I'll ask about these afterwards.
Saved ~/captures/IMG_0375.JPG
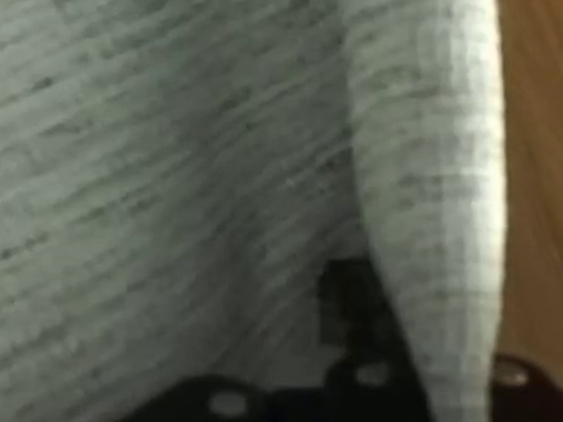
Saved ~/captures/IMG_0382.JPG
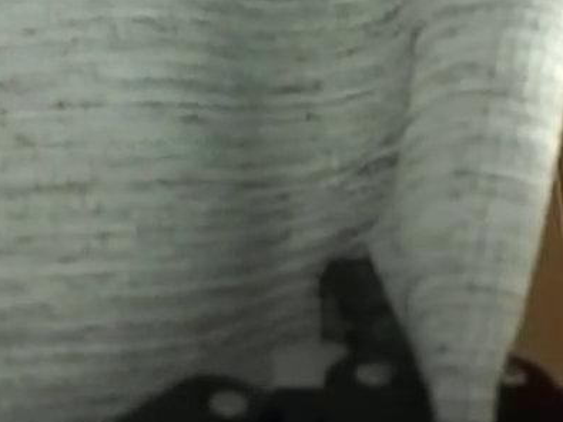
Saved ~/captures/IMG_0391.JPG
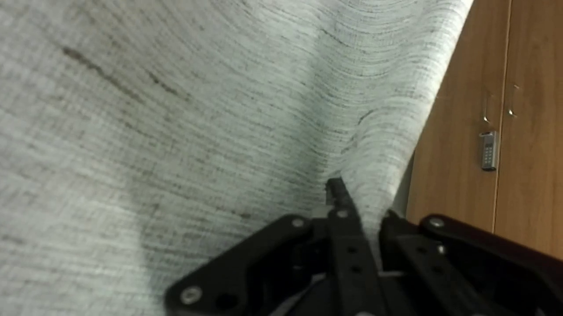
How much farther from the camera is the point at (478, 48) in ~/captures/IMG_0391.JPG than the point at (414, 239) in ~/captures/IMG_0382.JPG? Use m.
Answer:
1.061
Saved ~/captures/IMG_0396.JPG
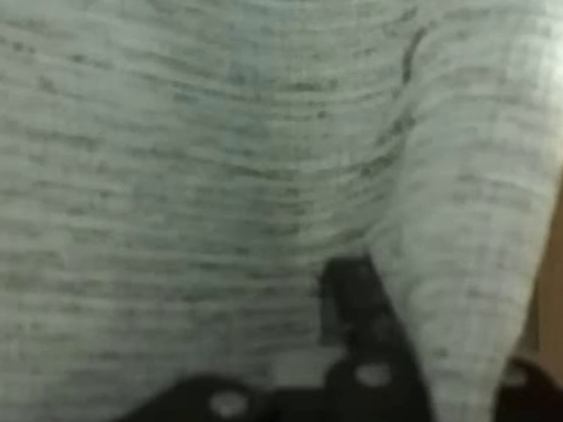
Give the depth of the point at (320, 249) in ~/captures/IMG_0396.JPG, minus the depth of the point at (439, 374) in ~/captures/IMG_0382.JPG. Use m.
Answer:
0.034
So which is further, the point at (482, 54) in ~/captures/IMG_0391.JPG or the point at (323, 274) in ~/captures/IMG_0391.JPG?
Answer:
point at (482, 54) in ~/captures/IMG_0391.JPG
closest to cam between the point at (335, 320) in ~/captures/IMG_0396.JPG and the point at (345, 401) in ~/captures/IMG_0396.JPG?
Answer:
point at (345, 401) in ~/captures/IMG_0396.JPG
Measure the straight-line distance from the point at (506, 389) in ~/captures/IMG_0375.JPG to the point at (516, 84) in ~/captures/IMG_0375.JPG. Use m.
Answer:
0.946
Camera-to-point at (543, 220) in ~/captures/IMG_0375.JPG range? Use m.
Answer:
1.060
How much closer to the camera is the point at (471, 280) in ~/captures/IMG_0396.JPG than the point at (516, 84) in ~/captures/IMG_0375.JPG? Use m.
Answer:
0.903
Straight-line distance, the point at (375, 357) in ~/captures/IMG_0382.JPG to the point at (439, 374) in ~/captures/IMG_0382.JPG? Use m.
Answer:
0.009
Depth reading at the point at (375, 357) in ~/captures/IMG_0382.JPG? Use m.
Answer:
0.136
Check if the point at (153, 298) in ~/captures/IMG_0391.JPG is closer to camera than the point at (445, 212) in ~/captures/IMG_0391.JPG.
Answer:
Yes.
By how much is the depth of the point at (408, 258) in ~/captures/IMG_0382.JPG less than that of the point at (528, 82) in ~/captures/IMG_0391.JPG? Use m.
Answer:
0.865
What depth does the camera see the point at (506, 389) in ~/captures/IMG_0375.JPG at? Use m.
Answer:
0.129
